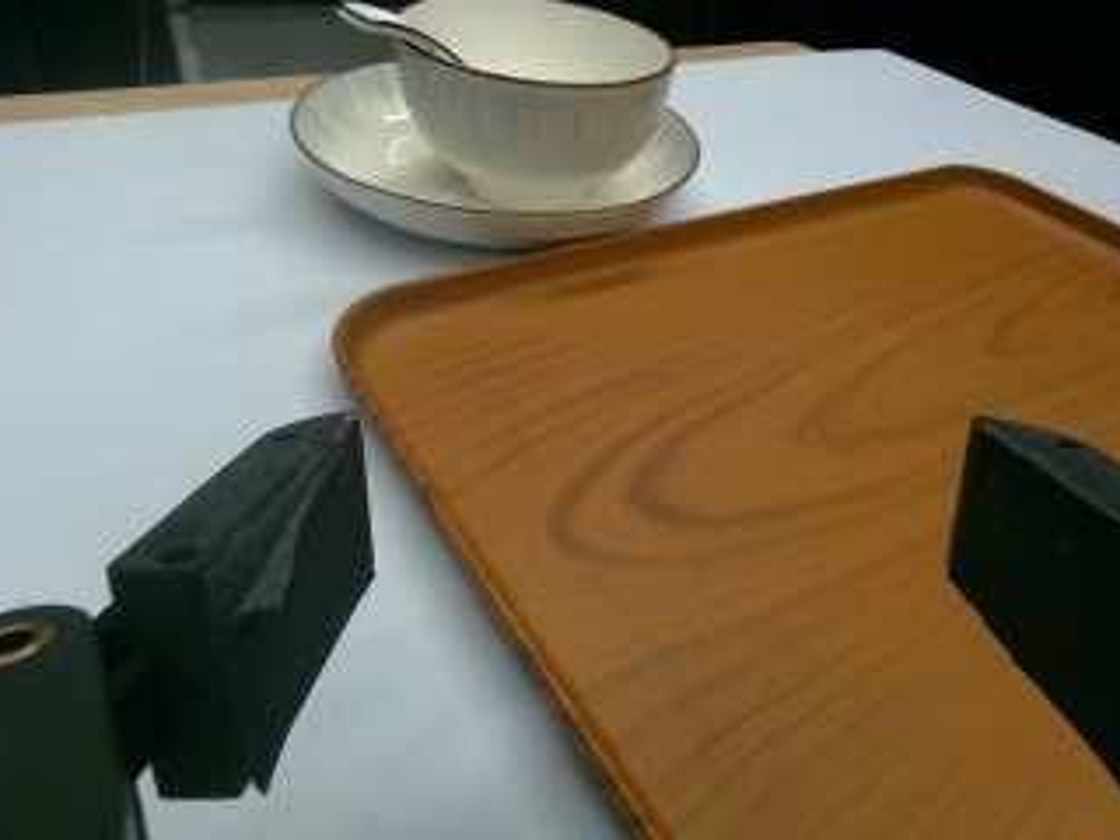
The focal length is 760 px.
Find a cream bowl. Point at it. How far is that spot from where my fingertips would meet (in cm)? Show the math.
Where the fingertips would meet: at (657, 463), depth ≈ 11.2 cm
Cream bowl: at (540, 113), depth ≈ 27.7 cm
Forward = object depth − fingertip depth = 27.7 − 11.2 = 16.5 cm
Right of the fingertips ≈ -2.7 cm
Down from the fingertips ≈ -11.8 cm
Distance = √(forward² + right² + down²) = √(16.5² + (-2.7)² + (-11.8)²) = 20.5 cm
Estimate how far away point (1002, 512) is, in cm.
8.9
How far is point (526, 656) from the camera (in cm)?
16.9
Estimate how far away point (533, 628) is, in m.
0.18
